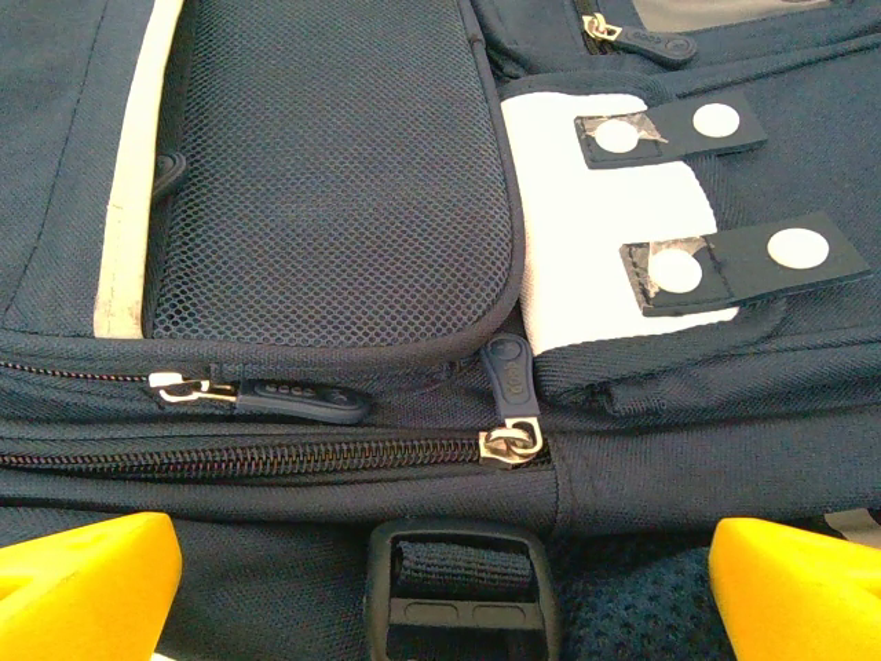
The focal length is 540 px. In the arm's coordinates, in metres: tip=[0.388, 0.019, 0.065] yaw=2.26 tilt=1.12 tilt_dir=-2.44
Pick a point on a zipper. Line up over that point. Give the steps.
Zipper: at (277, 456)
Going straight down, the gripper lands at: (453, 576)
Offset right in the picture ~ -0.042 m
Offset up in the picture ~ 0.027 m
Picture right, in the arm's axes = (cos(yaw), sin(yaw)) = (cos(2.26), sin(2.26)) = (-0.636, 0.772)
Picture up, in the arm's axes = (-sin(yaw), cos(yaw)) = (-0.772, -0.636)
Move = offset right * picture right + offset up * picture up = -0.042 * (-0.636, 0.772) + 0.027 * (-0.772, -0.636) = (0.006, -0.050) m
New position = tip + move = (0.388, 0.019) + (0.006, -0.050) = (0.394, -0.031) m
Length of the move = sqrt(0.006**2 + (-0.050)**2) = 0.050 m
Lined up before the move (within 0.02 m)? 0.050 >= 0.02, so no
